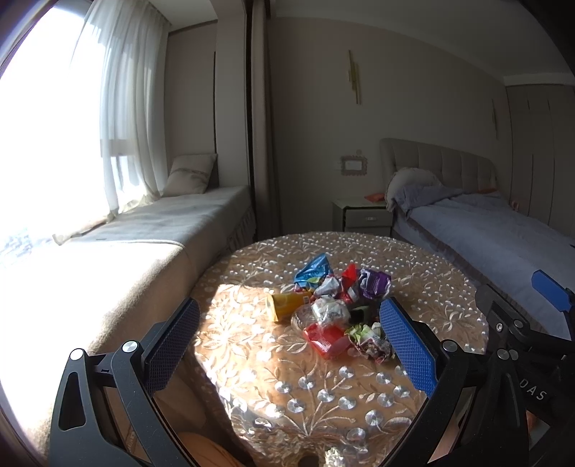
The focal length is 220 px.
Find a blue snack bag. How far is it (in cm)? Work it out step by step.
Location: (318, 268)
Opposite edges: (299, 286), (328, 262)
Span in pixels = √((328 − 299)² + (286 − 262)²) = 38 px
Actual span ≈ 7.8 cm
Depth = focal length × actual span ÷ span in pixels = 220 × 7.8 ÷ 38 = 45.2 cm
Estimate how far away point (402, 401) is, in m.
0.215
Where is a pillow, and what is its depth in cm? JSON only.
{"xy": [190, 171], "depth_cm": 145.9}
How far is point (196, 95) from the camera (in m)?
1.387
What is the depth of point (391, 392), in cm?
23.6
